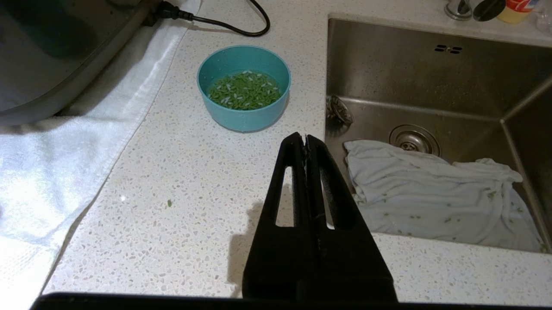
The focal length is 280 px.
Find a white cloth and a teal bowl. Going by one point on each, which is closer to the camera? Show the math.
White cloth: at (60, 152), depth: about 30.6 cm
Teal bowl: at (238, 58), depth: about 34.6 cm
Depths: 30.6 < 34.6
Closer to the camera: white cloth
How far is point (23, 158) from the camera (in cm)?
29.9
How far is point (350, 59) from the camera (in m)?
0.526
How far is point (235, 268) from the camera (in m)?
0.260
